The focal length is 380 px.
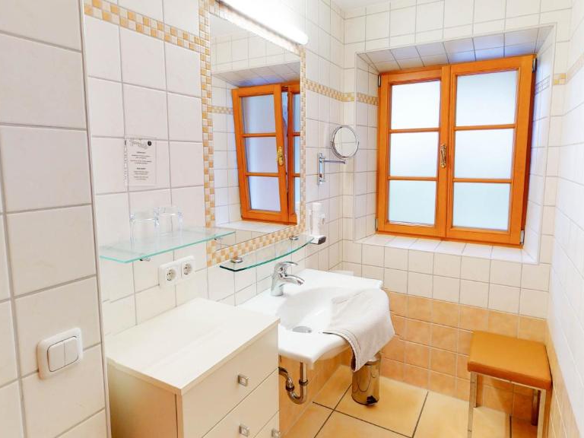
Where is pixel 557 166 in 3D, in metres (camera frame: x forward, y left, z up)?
(1.82, -1.36, 0.27)

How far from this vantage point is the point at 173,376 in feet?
3.03

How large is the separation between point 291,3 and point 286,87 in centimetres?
43

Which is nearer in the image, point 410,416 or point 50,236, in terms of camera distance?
point 50,236

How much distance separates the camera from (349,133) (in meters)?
2.30

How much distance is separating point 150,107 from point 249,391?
36.0 inches

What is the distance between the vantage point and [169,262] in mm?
1288

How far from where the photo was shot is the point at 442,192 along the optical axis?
7.97 feet

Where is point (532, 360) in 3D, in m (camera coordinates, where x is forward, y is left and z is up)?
(1.75, -1.18, -0.70)

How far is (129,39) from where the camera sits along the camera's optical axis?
1130 mm

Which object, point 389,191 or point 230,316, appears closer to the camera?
point 230,316

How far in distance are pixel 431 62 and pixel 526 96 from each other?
2.05ft

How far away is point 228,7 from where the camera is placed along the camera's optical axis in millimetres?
1476

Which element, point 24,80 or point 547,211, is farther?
point 547,211

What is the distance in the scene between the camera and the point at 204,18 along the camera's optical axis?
1.36m

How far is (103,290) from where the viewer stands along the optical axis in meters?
1.10

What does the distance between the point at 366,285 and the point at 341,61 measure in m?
1.41

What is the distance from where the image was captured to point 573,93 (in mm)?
1551

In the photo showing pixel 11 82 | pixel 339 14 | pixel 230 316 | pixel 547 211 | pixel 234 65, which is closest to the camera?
pixel 11 82

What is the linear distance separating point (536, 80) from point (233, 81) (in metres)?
1.80

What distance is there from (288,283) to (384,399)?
3.48ft

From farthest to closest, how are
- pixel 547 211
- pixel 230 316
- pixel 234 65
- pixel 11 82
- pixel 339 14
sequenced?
pixel 339 14 > pixel 547 211 > pixel 234 65 > pixel 230 316 > pixel 11 82

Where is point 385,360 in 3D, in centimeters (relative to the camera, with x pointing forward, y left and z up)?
(241, -61, -92)
